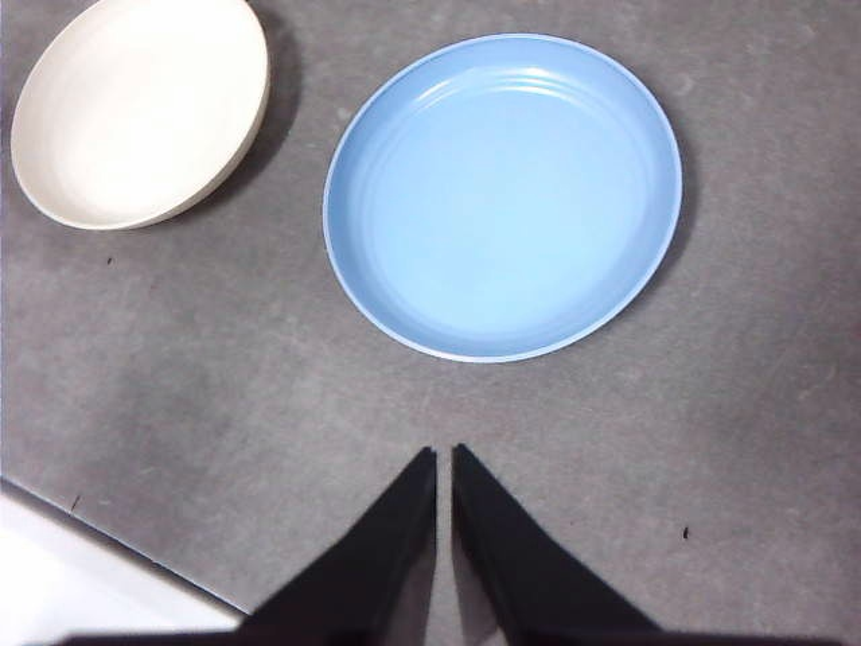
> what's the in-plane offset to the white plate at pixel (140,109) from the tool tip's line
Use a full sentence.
Lining up the fingers on the white plate at pixel (140,109) means moving them 22.0 cm left and 5.5 cm up.
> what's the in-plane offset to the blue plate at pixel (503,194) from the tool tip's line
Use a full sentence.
Lining up the fingers on the blue plate at pixel (503,194) means moving them 3.7 cm right and 1.2 cm up.
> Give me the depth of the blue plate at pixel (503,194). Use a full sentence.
Relative to the camera, the blue plate at pixel (503,194) sits at a depth of 36.0 cm.
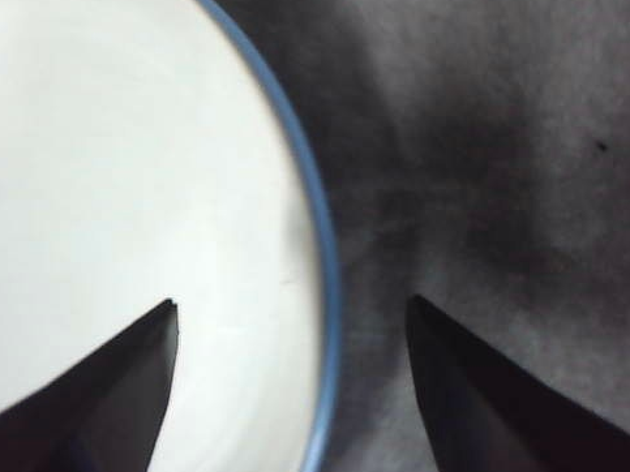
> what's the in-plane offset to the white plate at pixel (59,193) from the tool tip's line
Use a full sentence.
Lining up the fingers on the white plate at pixel (59,193) means moving them 7.3 cm left and 0.1 cm up.
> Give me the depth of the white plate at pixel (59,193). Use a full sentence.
Relative to the camera, the white plate at pixel (59,193) sits at a depth of 18.4 cm.
